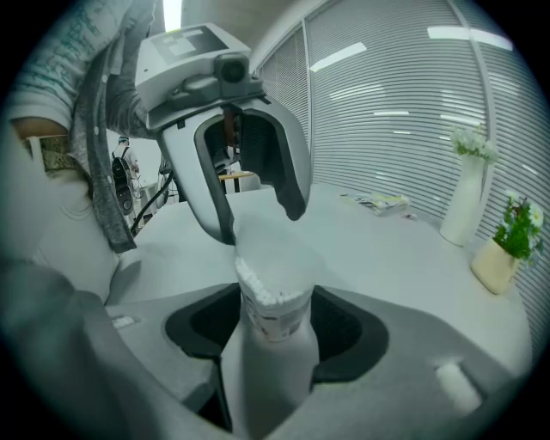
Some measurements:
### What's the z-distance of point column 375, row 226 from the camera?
Around 11 inches.

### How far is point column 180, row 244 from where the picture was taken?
Around 9 inches.

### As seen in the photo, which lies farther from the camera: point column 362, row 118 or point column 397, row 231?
Point column 362, row 118.

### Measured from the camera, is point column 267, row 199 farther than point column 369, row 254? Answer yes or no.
Yes.

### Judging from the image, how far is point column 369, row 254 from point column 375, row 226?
Around 6 inches.

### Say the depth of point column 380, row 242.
Around 9 inches.

